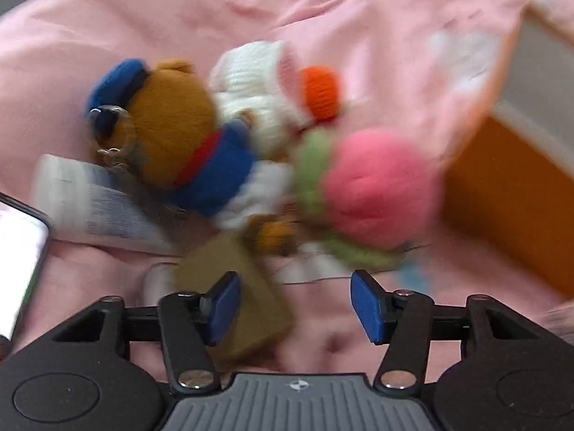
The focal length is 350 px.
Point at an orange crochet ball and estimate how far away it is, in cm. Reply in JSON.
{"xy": [320, 80], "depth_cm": 25.0}
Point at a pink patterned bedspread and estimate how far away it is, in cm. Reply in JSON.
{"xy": [410, 11], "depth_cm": 37.3}
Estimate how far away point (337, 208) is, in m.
0.207
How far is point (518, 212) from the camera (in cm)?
20.3
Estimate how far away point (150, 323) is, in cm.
8.9
